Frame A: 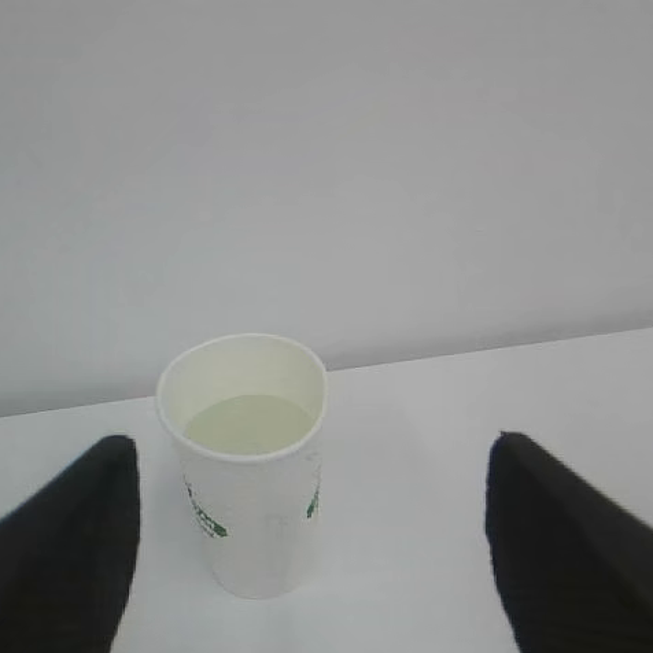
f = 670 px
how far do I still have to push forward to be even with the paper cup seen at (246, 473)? 13.6 cm
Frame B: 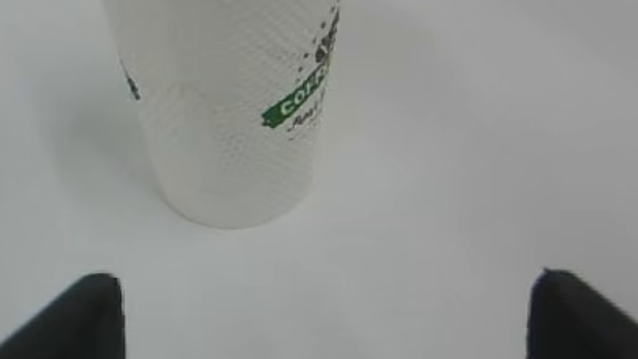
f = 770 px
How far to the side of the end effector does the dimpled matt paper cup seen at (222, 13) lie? left by 2.5 cm
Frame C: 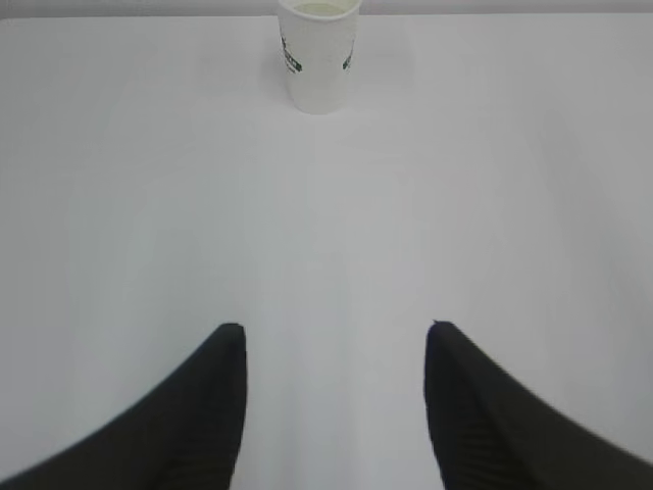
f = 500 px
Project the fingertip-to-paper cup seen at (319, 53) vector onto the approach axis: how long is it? 37.0 cm
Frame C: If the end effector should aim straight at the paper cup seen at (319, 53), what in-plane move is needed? left by 1.1 cm; up by 6.1 cm
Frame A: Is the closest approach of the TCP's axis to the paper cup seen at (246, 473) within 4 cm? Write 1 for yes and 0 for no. 0
